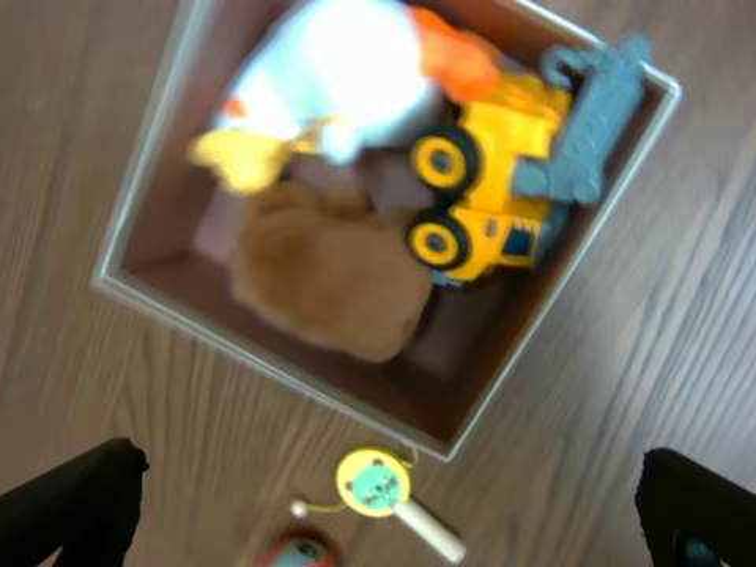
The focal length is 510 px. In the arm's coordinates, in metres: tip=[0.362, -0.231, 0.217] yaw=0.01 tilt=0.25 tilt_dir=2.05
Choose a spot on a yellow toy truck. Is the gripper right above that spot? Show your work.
Yellow toy truck: at (487, 229)
Going straight down, the gripper lands at: (429, 276)
Gap right in the image ≈ 0.026 m
Gap up in the image ≈ 0.026 m
Image right, in the arm's axes = (cos(yaw), sin(yaw)) = (cos(0.01), sin(0.01)) = (1.000, 0.010)
Image up, in the arm's axes = (-sin(yaw), cos(yaw)) = (-0.010, 1.000)
Move = gap right · image right + gap up · image up = 0.026 · (1.000, 0.010) + 0.026 · (-0.010, 1.000) = (0.026, 0.026) m
Target = tip + move = (0.362, -0.231) + (0.026, 0.026) = (0.388, -0.205) m
Length of the move = √(0.026² + 0.026²) = 0.037 m
Lined up (within 0.02 m)? 0.037 ≥ 0.02, so no
